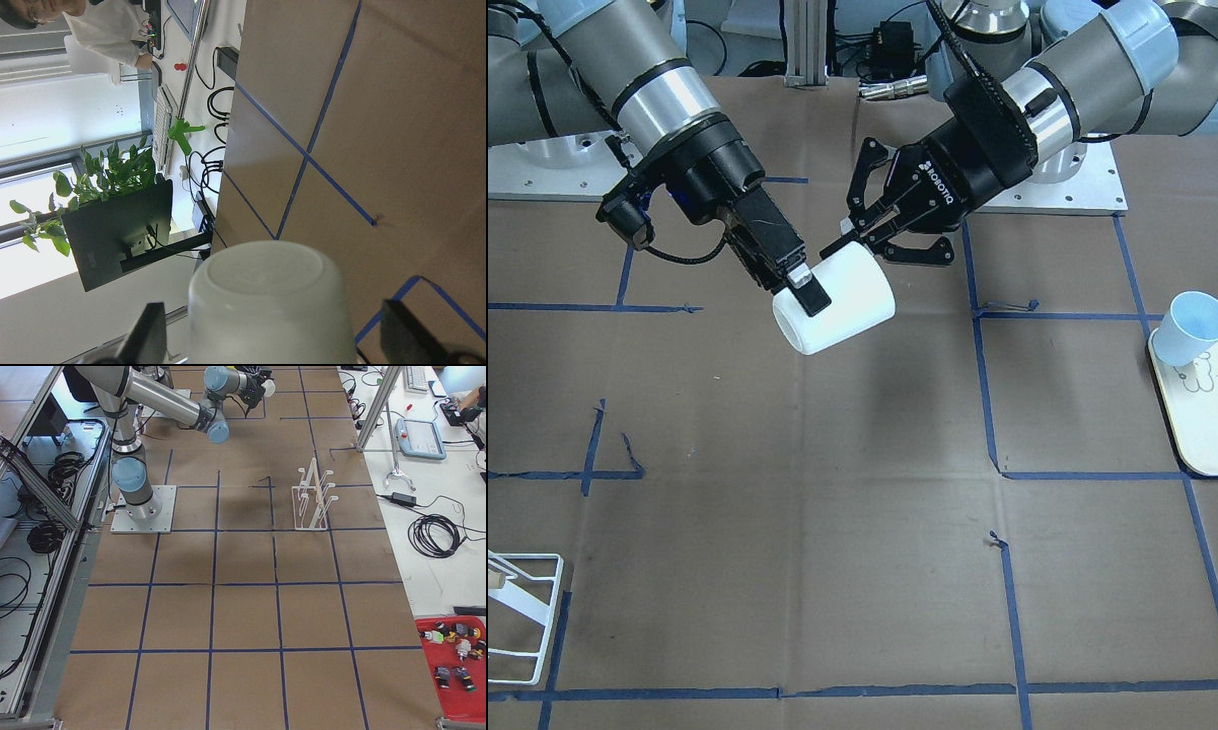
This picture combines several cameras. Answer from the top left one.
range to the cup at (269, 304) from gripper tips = 4.3 centimetres
